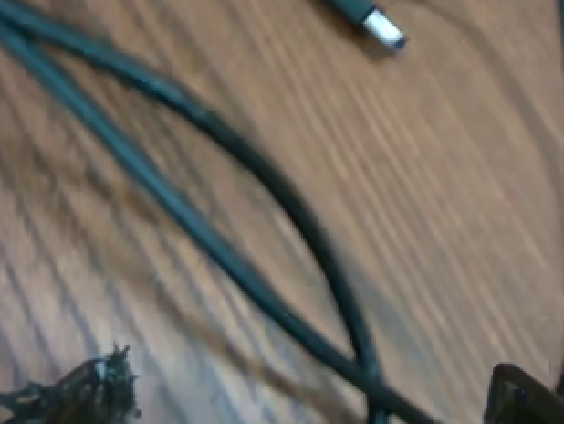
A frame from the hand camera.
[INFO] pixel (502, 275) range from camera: 0.167 meters
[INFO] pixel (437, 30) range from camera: 0.204 meters
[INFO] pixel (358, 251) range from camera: 0.154 meters
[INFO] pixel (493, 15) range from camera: 0.220 meters
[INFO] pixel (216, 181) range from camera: 0.148 meters
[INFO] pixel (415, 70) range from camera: 0.191 meters
